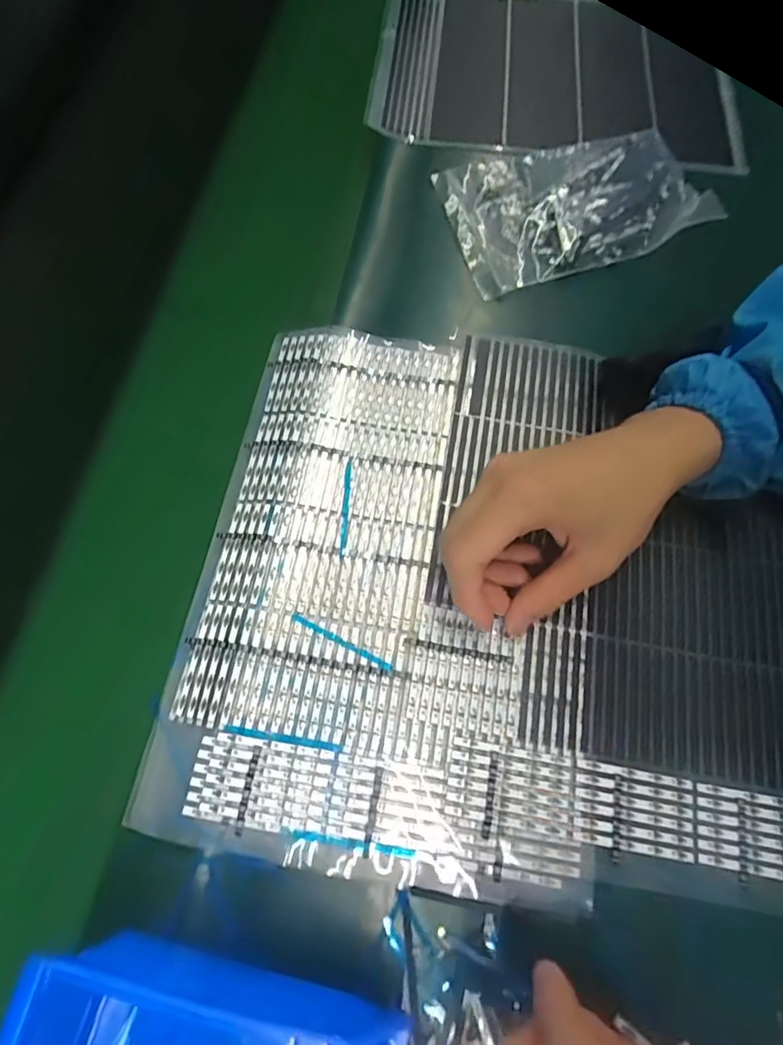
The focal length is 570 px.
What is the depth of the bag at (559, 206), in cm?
42.3
